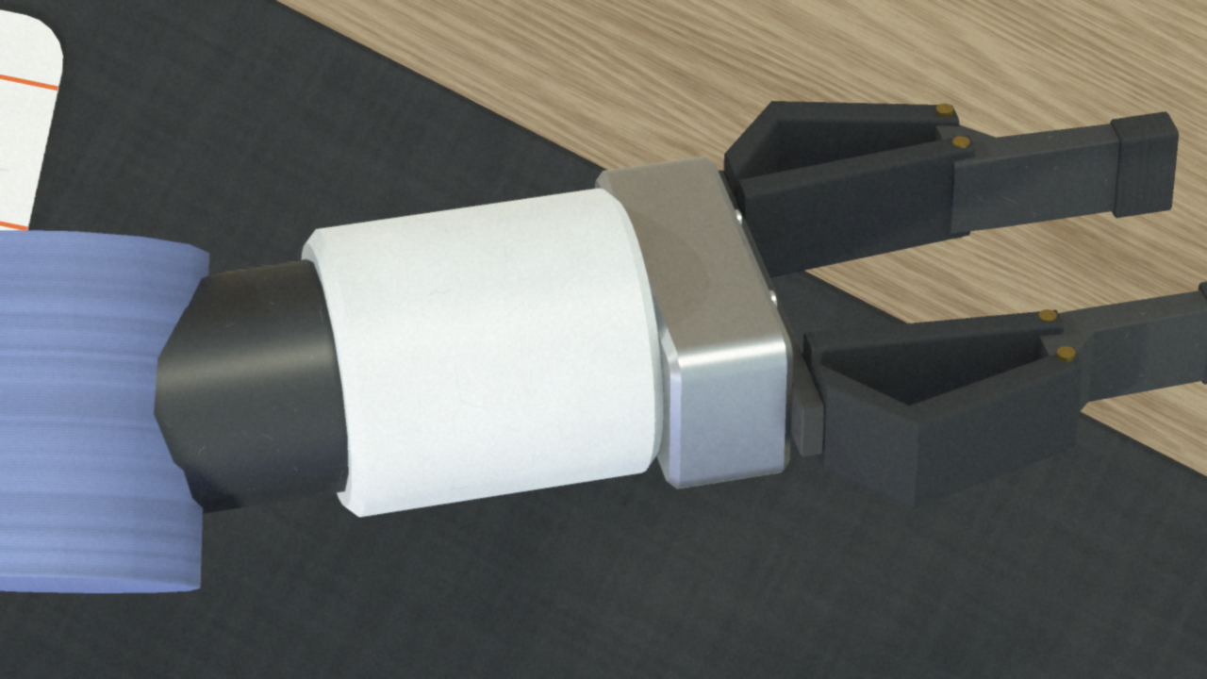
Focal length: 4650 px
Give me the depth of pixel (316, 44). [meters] 1.40m
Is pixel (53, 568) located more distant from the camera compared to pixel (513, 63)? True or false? False
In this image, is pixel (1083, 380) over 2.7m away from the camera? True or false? False
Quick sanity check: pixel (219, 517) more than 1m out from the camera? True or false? True
